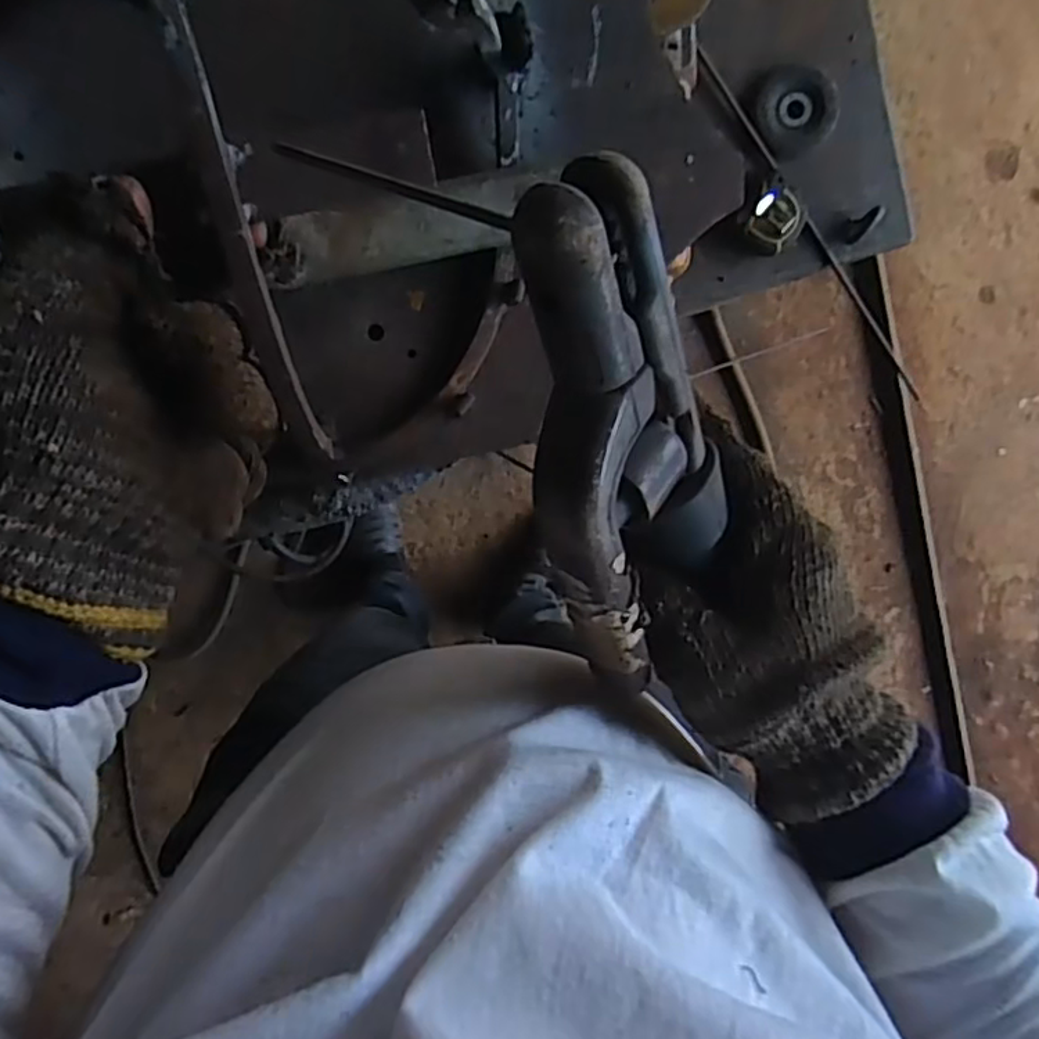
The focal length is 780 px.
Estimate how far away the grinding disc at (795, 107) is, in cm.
70.7
